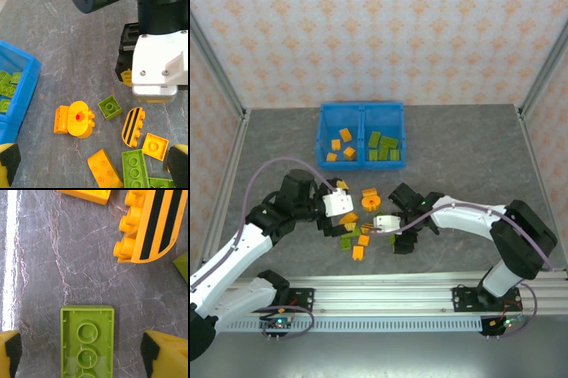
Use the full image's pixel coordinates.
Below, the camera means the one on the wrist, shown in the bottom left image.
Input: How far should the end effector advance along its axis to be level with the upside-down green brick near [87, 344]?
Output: 0.009 m
